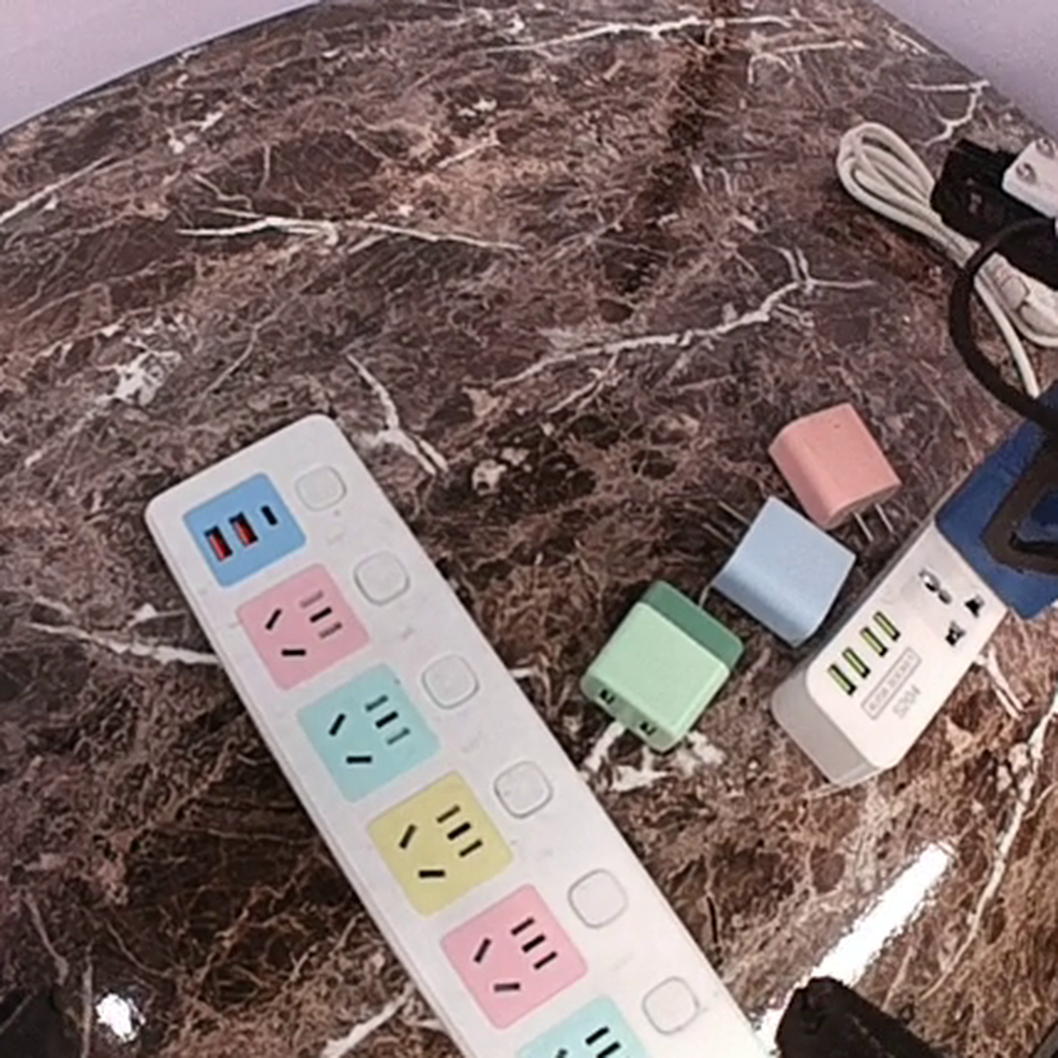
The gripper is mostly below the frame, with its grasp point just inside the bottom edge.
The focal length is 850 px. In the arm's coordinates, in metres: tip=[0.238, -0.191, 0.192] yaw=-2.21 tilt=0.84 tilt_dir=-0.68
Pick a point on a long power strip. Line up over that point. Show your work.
Long power strip: pixel (438, 829)
Going straight down, the gripper lands at: (409, 990)
Gap right in the image: about 0.009 m
Gap up in the image: about 0.050 m
Image right, in the arm's axes = (cos(yaw), sin(yaw)) = (cos(-2.21), sin(-2.21)) = (-0.597, -0.803)
Image up, in the arm's axes = (-sin(yaw), cos(yaw)) = (0.803, -0.597)
Move = gap right * image right + gap up * image up = 0.009 * (-0.597, -0.803) + 0.050 * (0.803, -0.597) = (0.035, -0.037) m
Target = tip + move = (0.238, -0.191) + (0.035, -0.037) = (0.273, -0.228) m
Distance to move = sqrt(0.035^2 + (-0.037)^2) = 0.051 m
Lined up before the move (within 0.02 m)? 0.051 >= 0.02, so no
